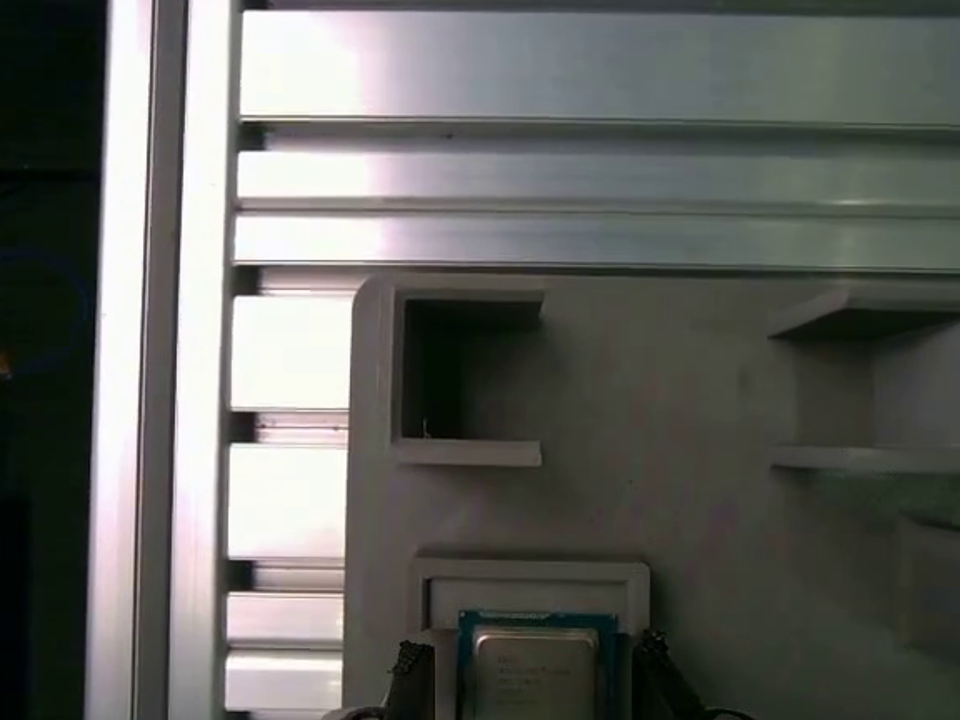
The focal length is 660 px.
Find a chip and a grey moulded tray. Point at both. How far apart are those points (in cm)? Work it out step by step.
Chip: at (535, 695), depth ≈ 15.3 cm
Grey moulded tray: at (899, 367), depth ≈ 15.6 cm
Offset across the image ≈ 11.6 cm
Depth offset = 15.6 - 15.3 = 0.3 cm
Total distance = √(offset across the image² + depth offset²) = √(11.6² + 0.3²) = 11.6 cm
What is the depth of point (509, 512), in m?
0.17
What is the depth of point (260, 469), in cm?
17.8
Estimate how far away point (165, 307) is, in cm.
18.0
